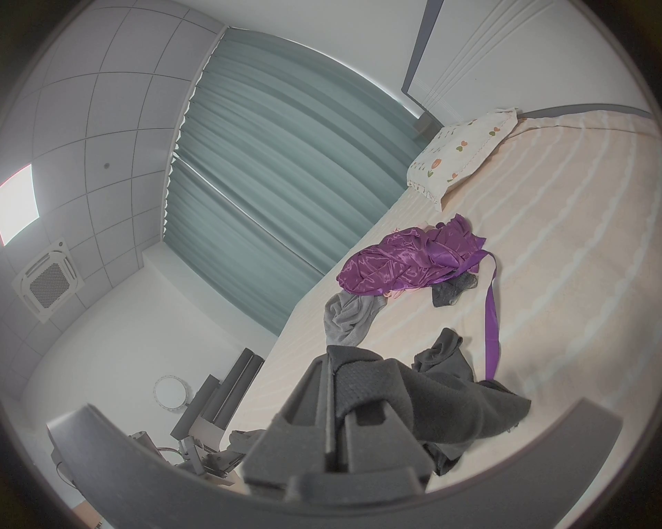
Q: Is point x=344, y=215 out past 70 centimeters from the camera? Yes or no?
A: yes
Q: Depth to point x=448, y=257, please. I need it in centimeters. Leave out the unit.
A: 31.7
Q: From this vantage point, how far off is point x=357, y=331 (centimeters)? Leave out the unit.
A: 45.0
